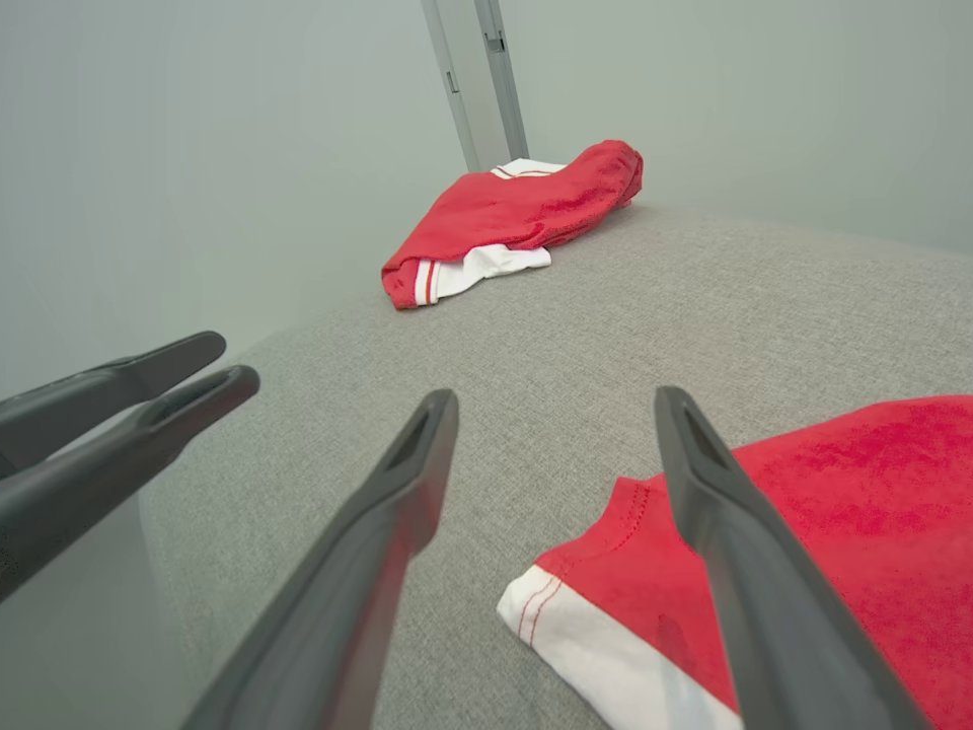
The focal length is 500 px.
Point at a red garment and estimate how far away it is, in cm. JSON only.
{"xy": [525, 214], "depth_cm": 43.0}
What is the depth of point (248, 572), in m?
0.240
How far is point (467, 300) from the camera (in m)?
0.375
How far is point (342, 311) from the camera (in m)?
0.425
